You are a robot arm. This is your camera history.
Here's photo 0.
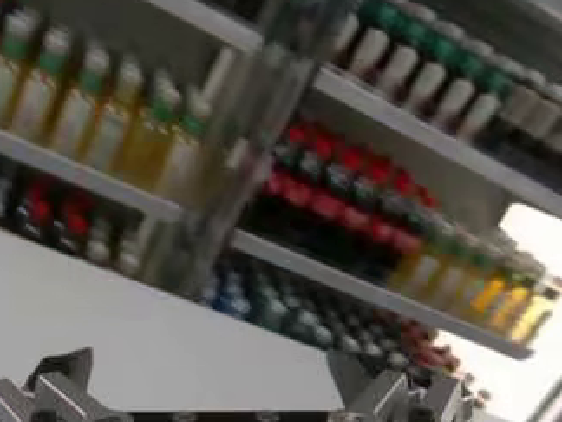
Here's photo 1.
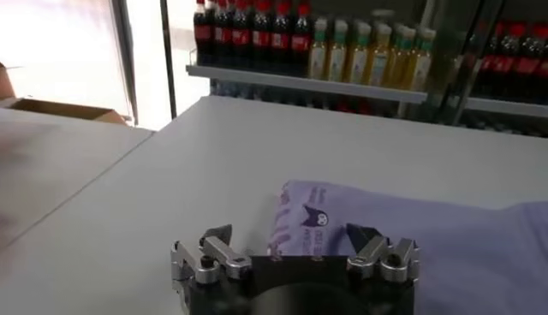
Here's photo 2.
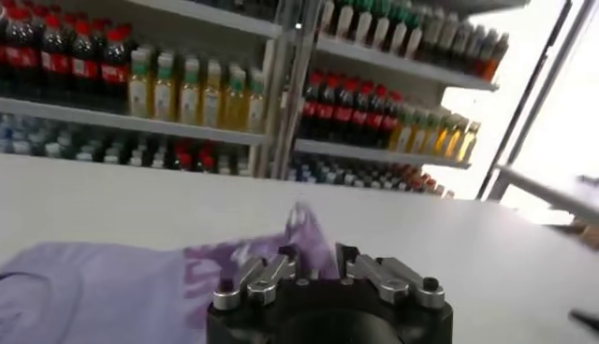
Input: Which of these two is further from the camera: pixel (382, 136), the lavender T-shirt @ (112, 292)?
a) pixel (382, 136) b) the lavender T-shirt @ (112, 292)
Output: a)
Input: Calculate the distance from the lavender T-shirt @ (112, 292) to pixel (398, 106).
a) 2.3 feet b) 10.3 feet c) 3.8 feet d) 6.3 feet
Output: c)
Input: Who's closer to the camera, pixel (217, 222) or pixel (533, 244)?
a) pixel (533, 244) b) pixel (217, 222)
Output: b)
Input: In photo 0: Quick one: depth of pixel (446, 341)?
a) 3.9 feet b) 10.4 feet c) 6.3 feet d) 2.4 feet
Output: c)
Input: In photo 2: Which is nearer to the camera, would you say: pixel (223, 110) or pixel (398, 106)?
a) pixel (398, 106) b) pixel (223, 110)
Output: b)
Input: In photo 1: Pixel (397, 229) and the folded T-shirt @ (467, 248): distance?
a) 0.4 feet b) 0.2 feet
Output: b)
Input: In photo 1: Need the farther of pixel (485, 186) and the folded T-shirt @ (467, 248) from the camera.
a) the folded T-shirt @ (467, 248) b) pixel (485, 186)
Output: b)
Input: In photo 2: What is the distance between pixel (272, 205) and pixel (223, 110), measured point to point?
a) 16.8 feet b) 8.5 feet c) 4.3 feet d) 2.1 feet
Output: d)
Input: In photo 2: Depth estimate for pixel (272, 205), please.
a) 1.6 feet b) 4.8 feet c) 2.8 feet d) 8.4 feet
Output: a)
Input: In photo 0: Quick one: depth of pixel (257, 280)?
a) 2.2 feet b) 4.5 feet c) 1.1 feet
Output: b)
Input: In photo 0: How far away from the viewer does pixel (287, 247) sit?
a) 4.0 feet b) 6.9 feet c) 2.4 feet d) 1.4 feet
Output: a)
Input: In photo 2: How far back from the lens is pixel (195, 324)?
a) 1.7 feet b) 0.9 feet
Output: b)
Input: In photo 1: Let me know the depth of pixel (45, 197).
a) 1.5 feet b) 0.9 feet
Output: b)
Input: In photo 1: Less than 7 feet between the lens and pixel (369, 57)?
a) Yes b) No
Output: a)
